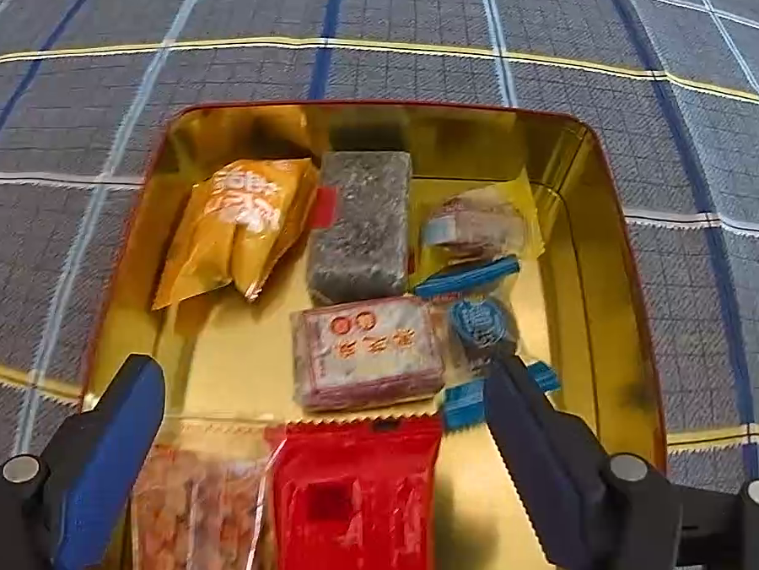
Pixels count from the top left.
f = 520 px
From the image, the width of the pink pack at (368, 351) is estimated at 5cm.
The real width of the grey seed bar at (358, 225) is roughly 3cm.
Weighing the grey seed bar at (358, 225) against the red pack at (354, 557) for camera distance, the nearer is the red pack.
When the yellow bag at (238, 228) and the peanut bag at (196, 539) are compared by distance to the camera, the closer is the peanut bag.
